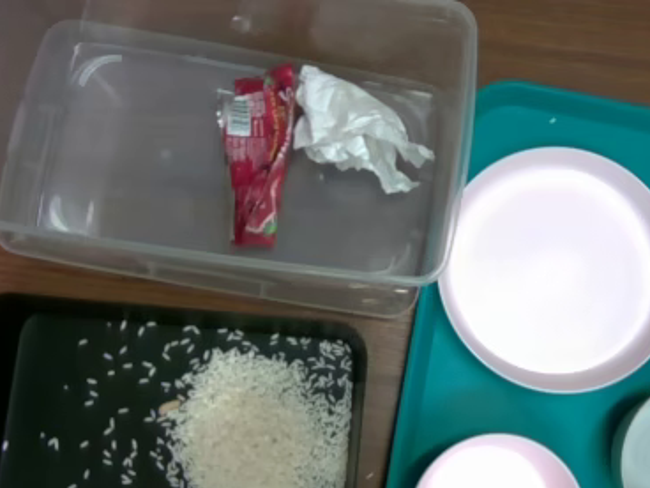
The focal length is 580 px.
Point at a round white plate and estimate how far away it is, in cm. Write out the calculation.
Location: (562, 266)
Edges: (531, 388), (598, 157)
Apparent size = √((598 - 531)² + (388 - 157)²) = 241 px
Physical size ≈ 18.4 cm
Distance = focal length × physical size / apparent size = 580 × 18.4 / 241 = 44.3 cm
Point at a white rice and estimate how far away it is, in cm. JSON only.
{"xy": [255, 441], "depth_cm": 41.9}
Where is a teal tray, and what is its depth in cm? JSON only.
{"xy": [581, 108], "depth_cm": 45.6}
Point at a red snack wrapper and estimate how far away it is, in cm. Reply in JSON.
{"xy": [255, 168], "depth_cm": 42.7}
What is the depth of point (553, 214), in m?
0.450
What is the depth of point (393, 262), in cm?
44.0
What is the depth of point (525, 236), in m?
0.447
